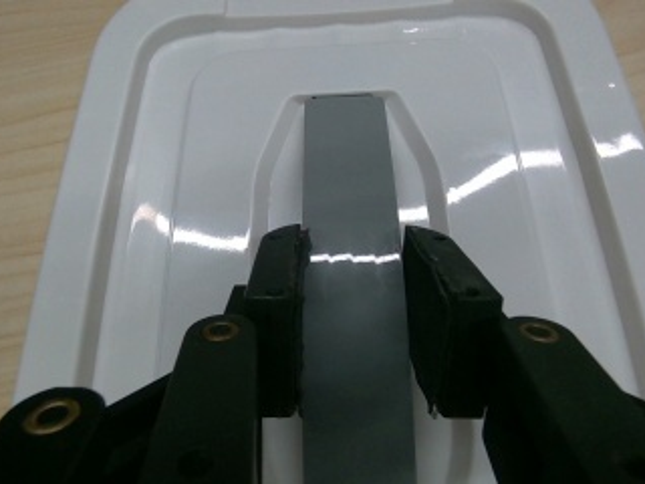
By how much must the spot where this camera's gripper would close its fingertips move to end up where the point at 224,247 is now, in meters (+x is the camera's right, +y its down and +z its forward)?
(-0.037, -0.006, 0.015)

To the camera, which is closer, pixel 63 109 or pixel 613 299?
pixel 613 299

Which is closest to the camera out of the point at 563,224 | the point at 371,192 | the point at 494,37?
the point at 371,192

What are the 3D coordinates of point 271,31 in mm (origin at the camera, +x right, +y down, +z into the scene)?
(-18, -74, 154)

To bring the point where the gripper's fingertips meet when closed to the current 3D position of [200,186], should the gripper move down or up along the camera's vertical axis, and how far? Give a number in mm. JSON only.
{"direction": "up", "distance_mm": 25}

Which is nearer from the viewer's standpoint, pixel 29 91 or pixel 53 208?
pixel 53 208

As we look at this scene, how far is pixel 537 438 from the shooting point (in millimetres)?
55

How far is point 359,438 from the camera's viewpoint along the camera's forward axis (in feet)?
0.270

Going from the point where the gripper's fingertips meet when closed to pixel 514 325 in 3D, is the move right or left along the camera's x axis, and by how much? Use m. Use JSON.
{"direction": "right", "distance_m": 0.022}

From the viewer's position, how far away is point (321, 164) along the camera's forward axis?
0.344 feet

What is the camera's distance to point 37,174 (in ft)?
0.474

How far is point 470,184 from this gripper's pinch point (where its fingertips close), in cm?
4.9

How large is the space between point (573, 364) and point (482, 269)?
0.066m

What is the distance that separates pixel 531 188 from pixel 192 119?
0.110m

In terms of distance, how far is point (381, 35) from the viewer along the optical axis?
0.152 m

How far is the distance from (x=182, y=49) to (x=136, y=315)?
0.312ft

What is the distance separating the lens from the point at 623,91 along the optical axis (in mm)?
138

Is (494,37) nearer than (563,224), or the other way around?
(563,224)

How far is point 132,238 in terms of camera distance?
0.131 metres

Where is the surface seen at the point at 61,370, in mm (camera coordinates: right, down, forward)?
(-71, 35, 118)

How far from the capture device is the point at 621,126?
134 mm

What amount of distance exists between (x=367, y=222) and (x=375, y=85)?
6.7 cm

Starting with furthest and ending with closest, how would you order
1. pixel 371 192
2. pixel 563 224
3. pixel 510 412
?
1. pixel 563 224
2. pixel 371 192
3. pixel 510 412

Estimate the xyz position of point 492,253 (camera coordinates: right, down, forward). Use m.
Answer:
(0.049, 0.003, 0.126)

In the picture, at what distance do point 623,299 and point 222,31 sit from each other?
0.501 feet

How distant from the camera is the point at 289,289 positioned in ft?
0.245
